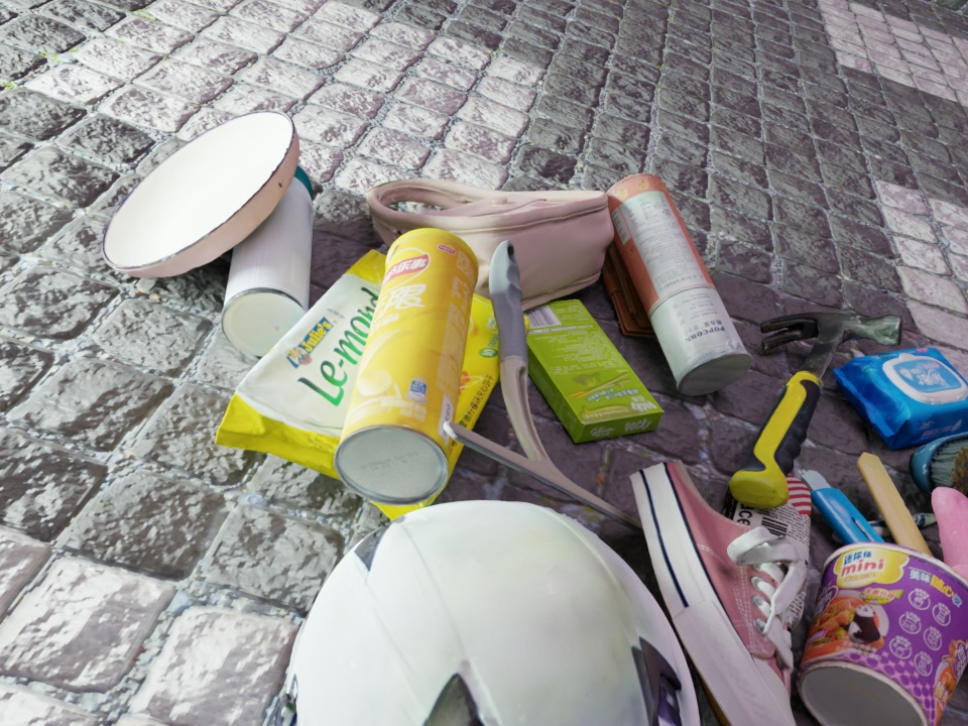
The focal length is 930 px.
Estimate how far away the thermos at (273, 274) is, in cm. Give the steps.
Edges: (297, 169), (262, 356)
True size parallel to the image plane ≈ 16.5 cm
Size in pixels = √((297 − 262)² + (356 − 169)²) = 190 px
Depth = focal length × true size ÷ size in pixels = 930 × 16.5 ÷ 190 = 80.8 cm
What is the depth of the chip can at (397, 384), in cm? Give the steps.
Edges: (451, 232), (379, 503)
True size parallel to the image plane ≈ 19.0 cm
Size in pixels = √((451 − 379)² + (503 − 232)²) = 280 px
Depth = focal length × true size ÷ size in pixels = 930 × 19.0 ÷ 280 = 63.1 cm
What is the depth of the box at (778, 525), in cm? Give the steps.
Edges: (726, 496), (797, 624)
True size parallel to the image plane ≈ 10.9 cm
Size in pixels = √((797 − 726)² + (624 − 496)²) = 146 px
Depth = focal length × true size ÷ size in pixels = 930 × 10.9 ÷ 146 = 69.4 cm
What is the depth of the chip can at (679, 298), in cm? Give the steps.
Edges: (617, 182), (721, 389)
True size parallel to the image plane ≈ 21.8 cm
Size in pixels = √((721 − 617)² + (389 − 182)²) = 232 px
Depth = focal length × true size ÷ size in pixels = 930 × 21.8 ÷ 232 = 87.4 cm
